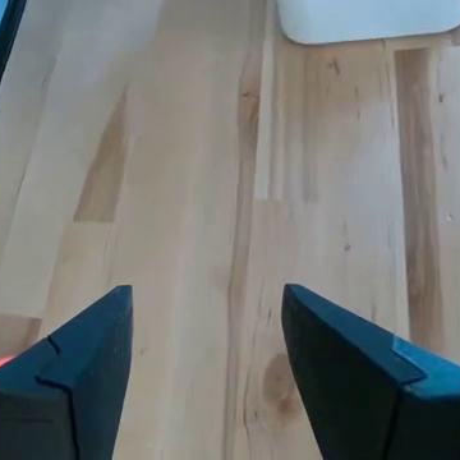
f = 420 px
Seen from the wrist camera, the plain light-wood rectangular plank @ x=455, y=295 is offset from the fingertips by 14.0 cm right.
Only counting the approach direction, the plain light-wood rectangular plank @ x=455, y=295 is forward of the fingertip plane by 9.8 cm.
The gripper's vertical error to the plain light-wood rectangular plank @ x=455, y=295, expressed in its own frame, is 5.4 cm down.
